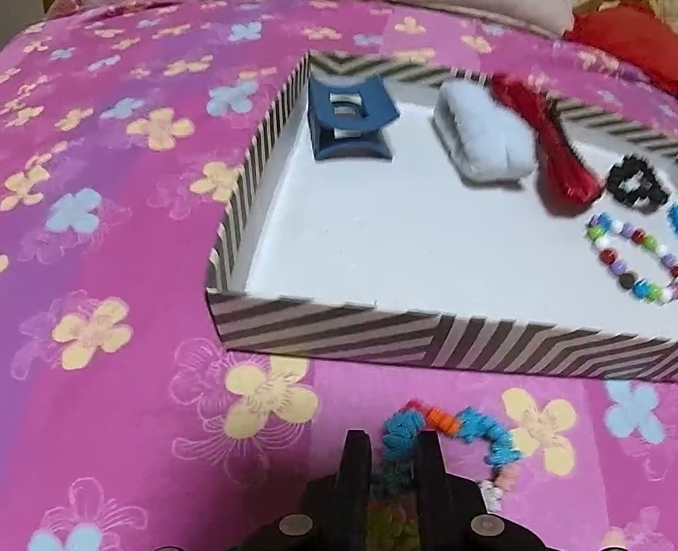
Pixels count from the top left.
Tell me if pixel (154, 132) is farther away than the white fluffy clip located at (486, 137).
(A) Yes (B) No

A

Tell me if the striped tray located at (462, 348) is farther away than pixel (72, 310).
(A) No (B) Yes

A

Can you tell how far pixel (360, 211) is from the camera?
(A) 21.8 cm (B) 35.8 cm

A

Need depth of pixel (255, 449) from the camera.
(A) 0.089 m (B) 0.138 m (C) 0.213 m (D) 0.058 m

B

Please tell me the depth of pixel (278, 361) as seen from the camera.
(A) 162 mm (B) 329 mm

A

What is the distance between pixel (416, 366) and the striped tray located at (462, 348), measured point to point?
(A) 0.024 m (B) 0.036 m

A

